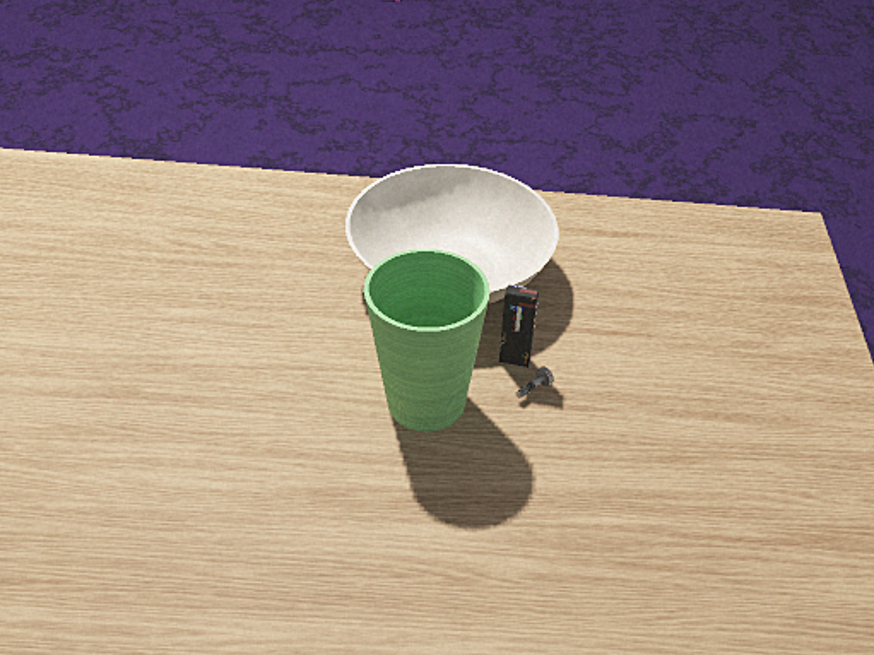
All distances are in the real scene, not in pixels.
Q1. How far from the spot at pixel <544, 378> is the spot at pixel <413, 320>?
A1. roughly 10.5 centimeters

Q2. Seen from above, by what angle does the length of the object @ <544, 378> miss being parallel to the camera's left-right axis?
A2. roughly 42°

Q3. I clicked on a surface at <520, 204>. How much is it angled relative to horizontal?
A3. roughly 61°

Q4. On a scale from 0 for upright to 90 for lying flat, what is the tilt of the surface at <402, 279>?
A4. roughly 7°

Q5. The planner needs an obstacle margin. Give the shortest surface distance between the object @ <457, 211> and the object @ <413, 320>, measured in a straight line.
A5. roughly 2.9 centimeters

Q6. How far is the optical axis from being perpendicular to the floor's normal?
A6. roughly 43°

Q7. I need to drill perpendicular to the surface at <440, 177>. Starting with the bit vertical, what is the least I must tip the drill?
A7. roughly 65°

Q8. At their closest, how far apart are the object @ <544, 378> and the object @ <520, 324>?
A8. roughly 1.1 centimeters

